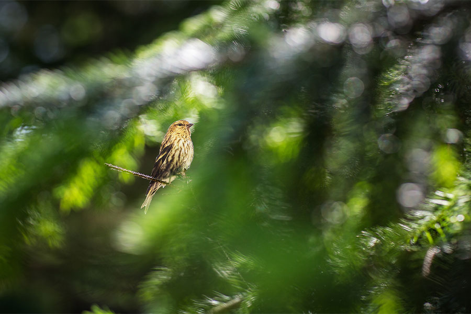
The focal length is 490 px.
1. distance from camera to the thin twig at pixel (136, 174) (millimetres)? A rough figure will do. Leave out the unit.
610
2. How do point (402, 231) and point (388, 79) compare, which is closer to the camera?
point (402, 231)
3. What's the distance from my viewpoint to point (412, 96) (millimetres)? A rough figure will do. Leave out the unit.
737
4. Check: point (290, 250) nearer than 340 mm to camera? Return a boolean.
False
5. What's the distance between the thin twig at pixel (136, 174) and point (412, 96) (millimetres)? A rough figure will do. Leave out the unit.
421
